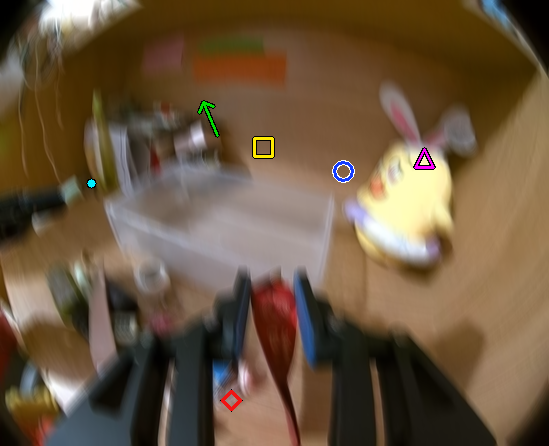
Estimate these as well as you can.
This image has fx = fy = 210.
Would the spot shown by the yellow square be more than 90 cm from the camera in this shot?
no
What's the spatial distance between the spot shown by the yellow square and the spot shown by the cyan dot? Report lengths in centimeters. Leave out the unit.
42.8
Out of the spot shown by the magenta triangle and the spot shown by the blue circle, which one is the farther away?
spot shown by the blue circle
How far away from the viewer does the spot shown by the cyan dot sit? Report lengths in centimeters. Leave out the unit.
37.3
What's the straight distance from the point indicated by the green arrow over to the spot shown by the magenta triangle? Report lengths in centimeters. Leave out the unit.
42.1
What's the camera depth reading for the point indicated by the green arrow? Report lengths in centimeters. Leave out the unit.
38.0
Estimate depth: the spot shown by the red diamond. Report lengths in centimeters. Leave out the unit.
13.5
